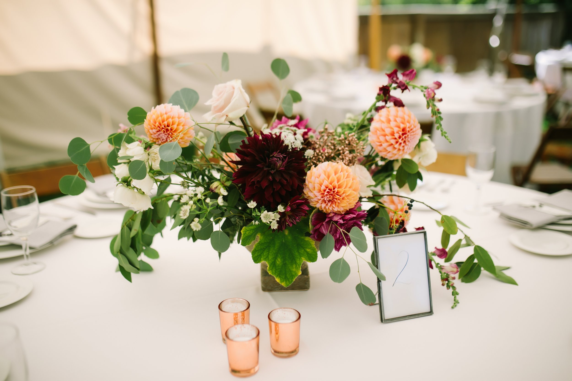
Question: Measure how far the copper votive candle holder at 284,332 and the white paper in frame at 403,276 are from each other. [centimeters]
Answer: Approx. 24.9 cm

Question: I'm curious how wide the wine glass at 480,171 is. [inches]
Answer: Approx. 2.8 in

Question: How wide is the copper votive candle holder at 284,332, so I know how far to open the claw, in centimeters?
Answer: Approx. 4.7 cm

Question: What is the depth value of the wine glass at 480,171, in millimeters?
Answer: Approx. 1468 mm

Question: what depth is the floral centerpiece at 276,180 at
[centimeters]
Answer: Approx. 99.3 cm

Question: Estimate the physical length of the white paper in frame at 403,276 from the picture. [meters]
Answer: Approx. 0.151 m

